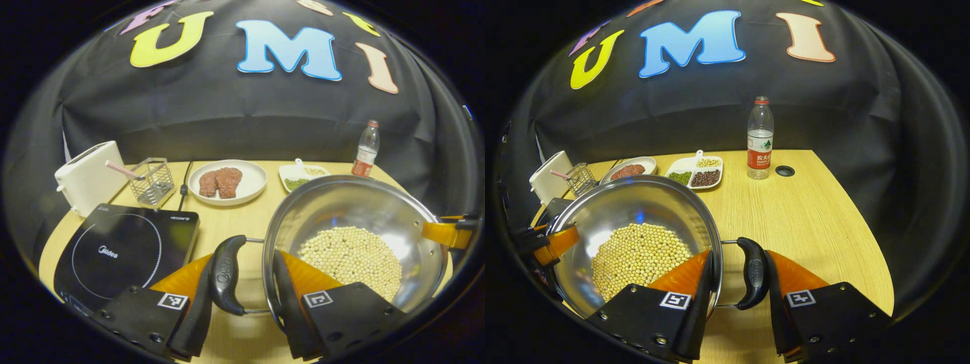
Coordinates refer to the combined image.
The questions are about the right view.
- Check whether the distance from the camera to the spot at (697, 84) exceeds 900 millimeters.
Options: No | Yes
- No
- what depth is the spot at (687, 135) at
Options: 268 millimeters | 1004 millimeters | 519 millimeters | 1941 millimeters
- 519 millimeters
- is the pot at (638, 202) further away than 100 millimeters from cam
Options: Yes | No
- Yes
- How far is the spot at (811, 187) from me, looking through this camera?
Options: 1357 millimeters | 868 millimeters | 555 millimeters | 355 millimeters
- 355 millimeters
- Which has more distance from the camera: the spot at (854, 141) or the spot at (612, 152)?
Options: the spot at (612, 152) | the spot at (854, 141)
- the spot at (612, 152)
